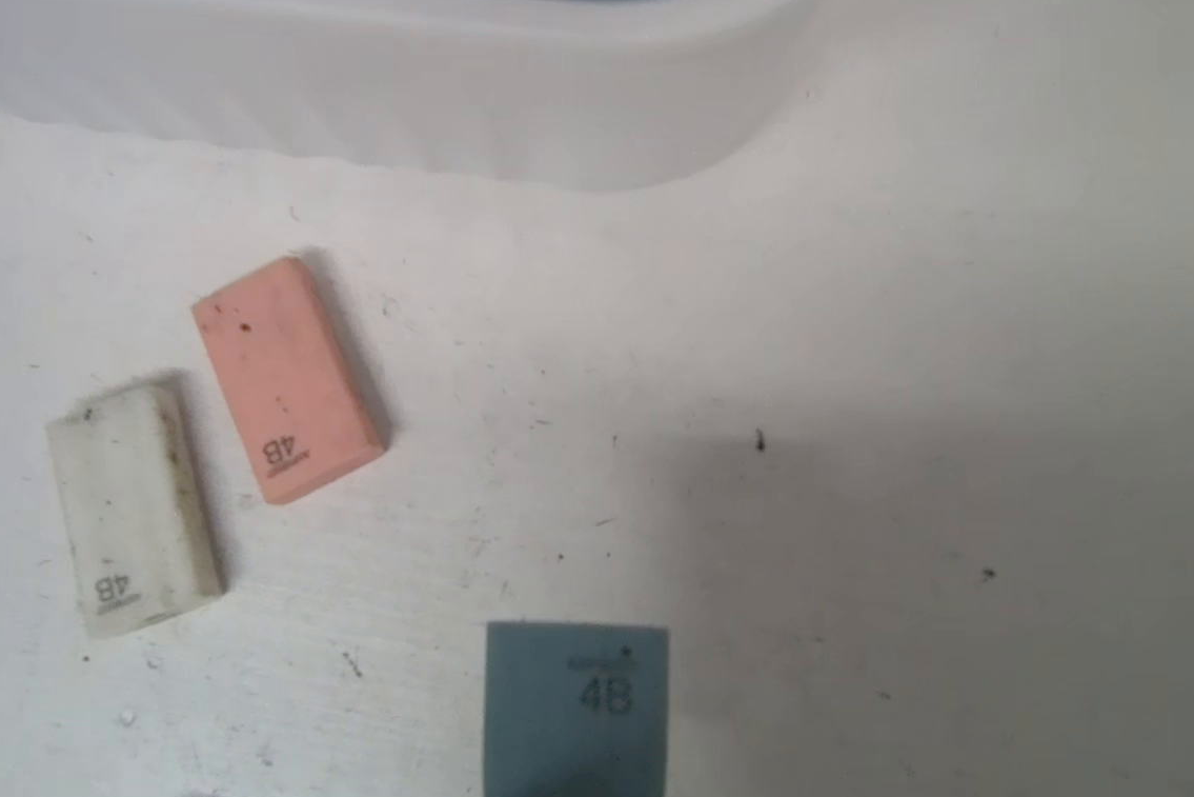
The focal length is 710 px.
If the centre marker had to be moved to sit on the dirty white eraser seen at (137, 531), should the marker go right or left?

left

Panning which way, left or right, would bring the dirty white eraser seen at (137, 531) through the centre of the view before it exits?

left

